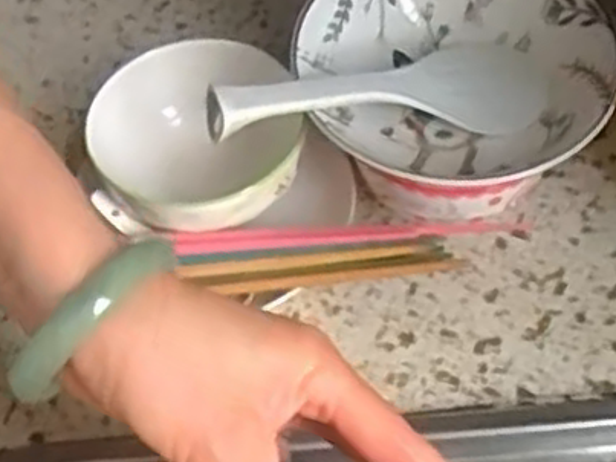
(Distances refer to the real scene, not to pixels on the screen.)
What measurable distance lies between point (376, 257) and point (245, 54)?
0.151m

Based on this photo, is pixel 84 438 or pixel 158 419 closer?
pixel 158 419

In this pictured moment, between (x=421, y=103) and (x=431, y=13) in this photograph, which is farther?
(x=431, y=13)

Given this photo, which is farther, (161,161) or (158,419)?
(161,161)

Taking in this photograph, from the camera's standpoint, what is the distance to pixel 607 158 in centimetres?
62.1

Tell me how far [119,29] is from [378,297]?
11.36 inches

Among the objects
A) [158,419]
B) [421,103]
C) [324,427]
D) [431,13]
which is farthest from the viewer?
[431,13]

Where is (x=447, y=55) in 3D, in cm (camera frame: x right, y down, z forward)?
(8.3, -10.4, 58.9)

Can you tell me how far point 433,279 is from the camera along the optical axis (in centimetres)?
57.4

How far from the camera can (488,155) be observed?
21.60 inches

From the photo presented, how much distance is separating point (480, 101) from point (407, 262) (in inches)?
4.03

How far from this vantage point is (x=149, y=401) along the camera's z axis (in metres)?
0.293

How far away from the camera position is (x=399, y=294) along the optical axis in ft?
1.877

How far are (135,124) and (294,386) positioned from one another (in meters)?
0.318

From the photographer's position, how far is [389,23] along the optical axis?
592 millimetres

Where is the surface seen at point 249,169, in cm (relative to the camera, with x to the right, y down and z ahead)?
(-3.4, -3.6, 57.3)

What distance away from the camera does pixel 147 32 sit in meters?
0.709

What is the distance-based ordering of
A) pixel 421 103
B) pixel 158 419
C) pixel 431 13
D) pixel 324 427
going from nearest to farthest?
pixel 158 419
pixel 324 427
pixel 421 103
pixel 431 13

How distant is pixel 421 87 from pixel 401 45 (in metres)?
0.052

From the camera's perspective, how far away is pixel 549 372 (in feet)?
1.755

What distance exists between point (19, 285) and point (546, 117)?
0.340 m

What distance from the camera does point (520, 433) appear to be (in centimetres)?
51.2

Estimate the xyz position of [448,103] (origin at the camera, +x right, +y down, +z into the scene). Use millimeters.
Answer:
(78, -71, 550)
